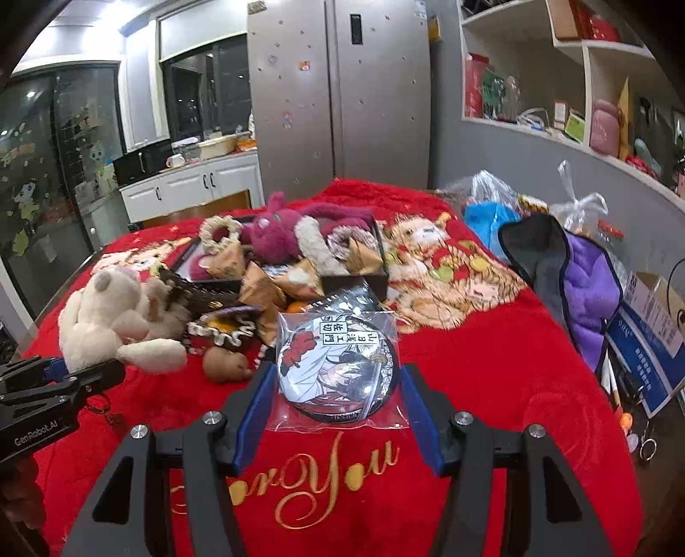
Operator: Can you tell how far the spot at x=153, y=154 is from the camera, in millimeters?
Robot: About 1432 mm from the camera.
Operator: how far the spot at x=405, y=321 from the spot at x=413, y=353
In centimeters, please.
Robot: Best guess: 4.5 cm.
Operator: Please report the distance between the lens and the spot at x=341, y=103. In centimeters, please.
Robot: About 102.3 cm.
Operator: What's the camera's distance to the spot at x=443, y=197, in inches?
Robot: Looks like 26.7 in.
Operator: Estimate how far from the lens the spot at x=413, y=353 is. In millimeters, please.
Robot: About 251 mm from the camera.
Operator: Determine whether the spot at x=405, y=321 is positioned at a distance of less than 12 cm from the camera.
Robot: No.
